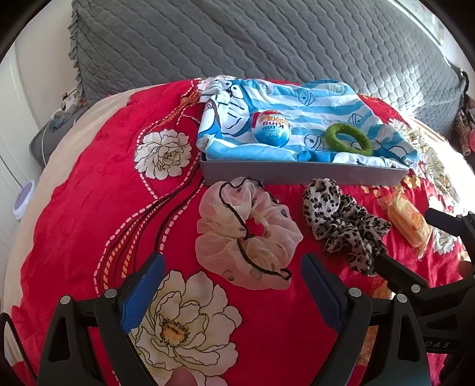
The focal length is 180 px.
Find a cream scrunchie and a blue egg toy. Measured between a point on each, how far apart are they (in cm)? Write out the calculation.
Cream scrunchie: at (261, 259), depth ≈ 12.2 cm
Blue egg toy: at (269, 126), depth ≈ 20.5 cm
Difference in the image plane ≈ 13.3 cm
Depth difference = 20.5 - 12.2 = 8.3 cm
Distance = √(difference in the image plane² + depth difference²) = √(13.3² + 8.3²) = 15.7 cm
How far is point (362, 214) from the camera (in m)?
0.153
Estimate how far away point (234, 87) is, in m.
0.290
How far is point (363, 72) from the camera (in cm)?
41.2
